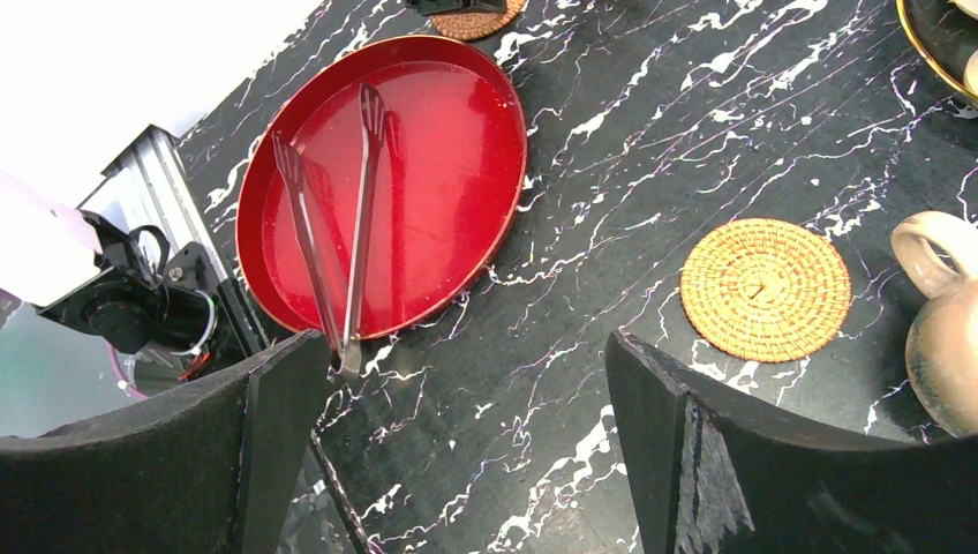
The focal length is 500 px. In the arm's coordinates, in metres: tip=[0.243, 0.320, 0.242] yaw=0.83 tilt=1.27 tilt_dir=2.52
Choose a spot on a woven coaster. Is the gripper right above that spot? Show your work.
Woven coaster: pixel (765, 274)
Spot straight below the gripper: (596, 416)
Offset right in the picture ≈ 0.120 m
Offset up in the picture ≈ 0.084 m
Picture right, in the arm's axes = (cos(yaw), sin(yaw)) = (cos(0.83), sin(0.83)) = (0.675, 0.738)
Picture up, in the arm's axes = (-sin(yaw), cos(yaw)) = (-0.738, 0.675)
Move = offset right × picture right + offset up × picture up = 0.120 × (0.675, 0.738) + 0.084 × (-0.738, 0.675) = (0.019, 0.145) m
New position = tip + move = (0.243, 0.320) + (0.019, 0.145) = (0.262, 0.465) m
Distance to move = √(0.019² + 0.145²) = 0.146 m
Lined up (within 0.02 m)? 0.146 ≥ 0.02, so no
